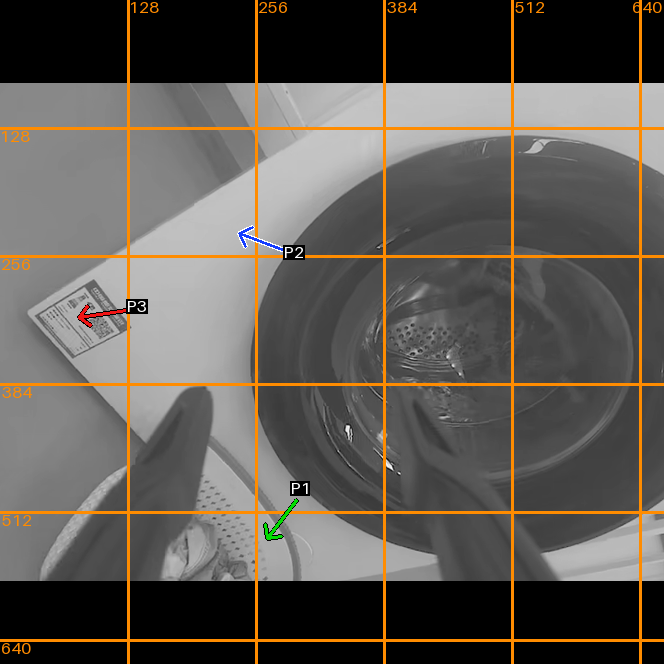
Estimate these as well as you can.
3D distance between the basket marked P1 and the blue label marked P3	39.7 centimetres.
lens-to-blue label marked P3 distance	53.1 centimetres.
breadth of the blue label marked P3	6.8 centimetres.
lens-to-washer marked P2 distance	45.2 centimetres.
